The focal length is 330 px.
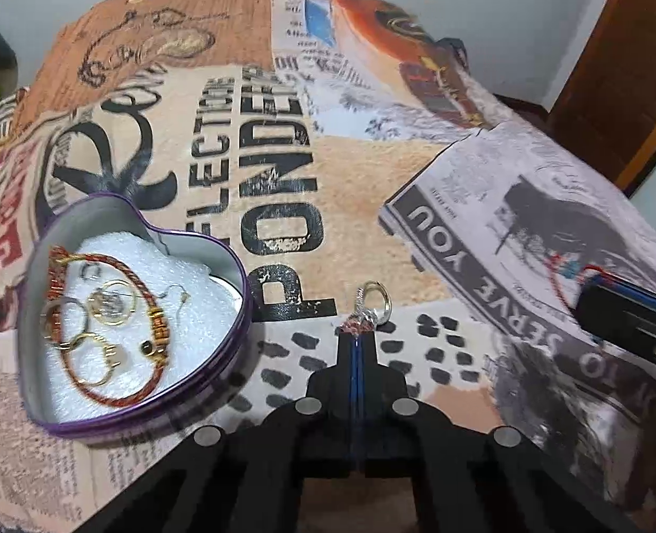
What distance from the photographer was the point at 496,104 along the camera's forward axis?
41.9 cm

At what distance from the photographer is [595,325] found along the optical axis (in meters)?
0.086

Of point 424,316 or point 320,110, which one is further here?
point 320,110

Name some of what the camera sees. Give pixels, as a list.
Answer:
- purple heart-shaped tin (144, 419)
- red-gold bracelet (91, 326)
- cord (565, 266)
- silver ring (375, 300)

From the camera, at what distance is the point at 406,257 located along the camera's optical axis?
17.1 centimetres

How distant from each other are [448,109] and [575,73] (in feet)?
6.121

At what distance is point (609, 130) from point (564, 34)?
2.124 feet

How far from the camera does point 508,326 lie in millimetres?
163

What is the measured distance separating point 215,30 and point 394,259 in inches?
20.02

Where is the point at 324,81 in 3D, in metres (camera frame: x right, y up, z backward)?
(-0.008, 0.205, -0.320)

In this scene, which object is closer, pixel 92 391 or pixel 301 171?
pixel 92 391

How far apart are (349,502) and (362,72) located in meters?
0.470

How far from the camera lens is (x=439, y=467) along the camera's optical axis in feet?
0.195

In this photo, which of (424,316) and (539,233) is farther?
(539,233)

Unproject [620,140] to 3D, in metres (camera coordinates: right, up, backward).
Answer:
(1.524, 0.668, -1.090)

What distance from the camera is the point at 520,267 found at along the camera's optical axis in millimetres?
186

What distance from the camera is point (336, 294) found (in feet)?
0.508

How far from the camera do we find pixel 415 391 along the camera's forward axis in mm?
135
